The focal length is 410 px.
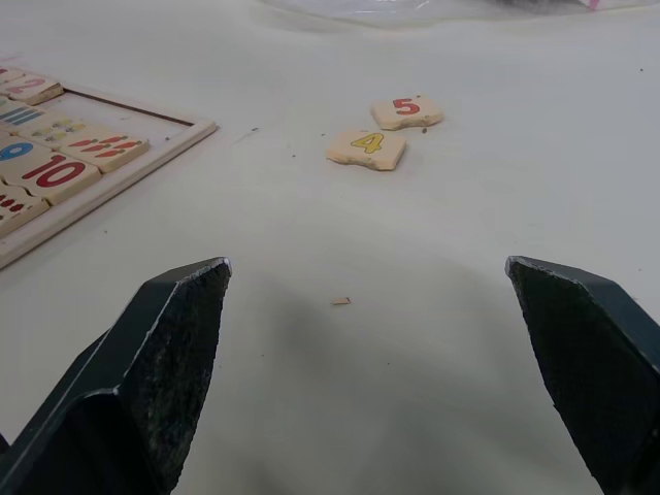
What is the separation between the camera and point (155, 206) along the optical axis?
17.3 cm

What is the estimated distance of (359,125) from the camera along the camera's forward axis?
0.221 meters

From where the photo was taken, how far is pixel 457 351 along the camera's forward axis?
4.64 inches

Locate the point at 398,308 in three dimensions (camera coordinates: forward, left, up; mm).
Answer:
(131, -23, -21)

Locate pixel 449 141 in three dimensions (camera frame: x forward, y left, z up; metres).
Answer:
(0.206, -0.063, 0.052)

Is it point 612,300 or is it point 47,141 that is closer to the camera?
point 612,300

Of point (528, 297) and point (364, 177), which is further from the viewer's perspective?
point (364, 177)

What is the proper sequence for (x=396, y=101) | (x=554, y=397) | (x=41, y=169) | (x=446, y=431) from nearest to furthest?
(x=554, y=397) < (x=446, y=431) < (x=41, y=169) < (x=396, y=101)

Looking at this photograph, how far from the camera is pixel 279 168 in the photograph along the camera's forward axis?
0.630ft

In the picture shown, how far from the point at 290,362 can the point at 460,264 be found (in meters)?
0.069

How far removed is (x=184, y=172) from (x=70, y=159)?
55mm

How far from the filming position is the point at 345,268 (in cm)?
14.4

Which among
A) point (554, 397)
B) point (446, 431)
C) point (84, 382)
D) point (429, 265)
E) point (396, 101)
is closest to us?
point (84, 382)

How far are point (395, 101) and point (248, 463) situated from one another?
20.3 cm

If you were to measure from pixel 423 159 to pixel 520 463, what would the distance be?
0.455 feet

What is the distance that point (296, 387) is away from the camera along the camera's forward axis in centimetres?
11.2

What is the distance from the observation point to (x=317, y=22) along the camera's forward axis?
1.141 ft

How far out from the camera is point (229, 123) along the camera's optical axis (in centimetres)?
22.6

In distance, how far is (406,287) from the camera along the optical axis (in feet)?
0.449

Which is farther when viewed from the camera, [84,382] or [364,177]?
[364,177]

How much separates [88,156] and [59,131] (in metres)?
0.040

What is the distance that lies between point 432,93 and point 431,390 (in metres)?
0.195

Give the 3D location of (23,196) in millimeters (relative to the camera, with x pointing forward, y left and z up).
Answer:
(167, 129, 20)
